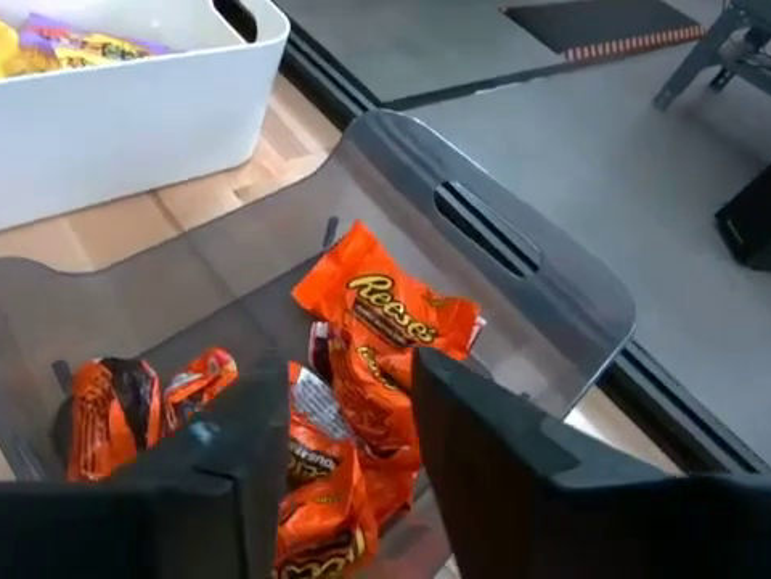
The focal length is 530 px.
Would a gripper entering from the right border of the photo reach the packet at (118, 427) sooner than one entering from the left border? no
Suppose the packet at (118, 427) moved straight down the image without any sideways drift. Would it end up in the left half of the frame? yes
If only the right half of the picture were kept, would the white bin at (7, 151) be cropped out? yes
